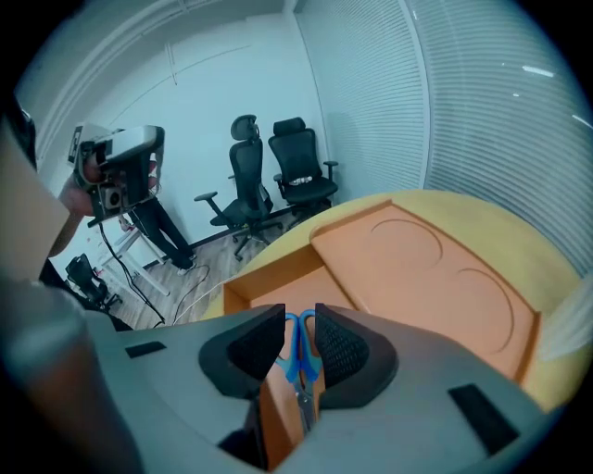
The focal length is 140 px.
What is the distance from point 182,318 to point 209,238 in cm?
115.3

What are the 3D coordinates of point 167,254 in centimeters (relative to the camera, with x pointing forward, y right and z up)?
(121.5, -142.8, -19.6)

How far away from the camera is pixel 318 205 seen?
1.680m

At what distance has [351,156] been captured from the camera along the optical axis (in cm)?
105.0

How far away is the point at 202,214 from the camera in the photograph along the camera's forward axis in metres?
1.633

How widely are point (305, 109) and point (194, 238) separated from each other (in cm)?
220.3

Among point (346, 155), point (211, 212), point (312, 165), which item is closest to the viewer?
point (346, 155)

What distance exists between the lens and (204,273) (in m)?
1.378

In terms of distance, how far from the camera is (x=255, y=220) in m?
1.256

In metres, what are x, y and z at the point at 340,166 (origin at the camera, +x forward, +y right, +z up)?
(1.277, 0.438, 0.702)

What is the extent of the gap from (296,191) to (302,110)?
0.942 m

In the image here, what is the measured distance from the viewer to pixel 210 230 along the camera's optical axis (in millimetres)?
1785

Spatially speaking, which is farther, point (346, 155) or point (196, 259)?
point (196, 259)

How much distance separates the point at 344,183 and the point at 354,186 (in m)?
0.176

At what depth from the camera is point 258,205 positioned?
1197 millimetres

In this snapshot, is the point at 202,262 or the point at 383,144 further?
the point at 202,262

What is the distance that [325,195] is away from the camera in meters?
1.252
